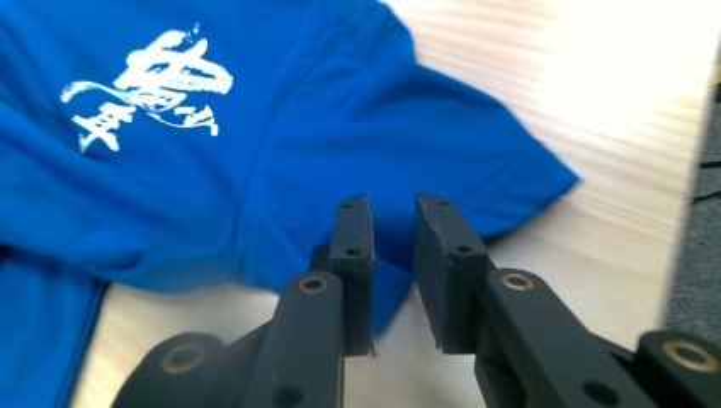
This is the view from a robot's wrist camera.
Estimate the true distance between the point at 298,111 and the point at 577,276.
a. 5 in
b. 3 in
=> a.
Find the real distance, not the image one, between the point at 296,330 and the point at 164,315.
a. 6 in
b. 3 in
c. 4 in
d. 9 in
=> c.
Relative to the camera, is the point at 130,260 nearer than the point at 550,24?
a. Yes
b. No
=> a.
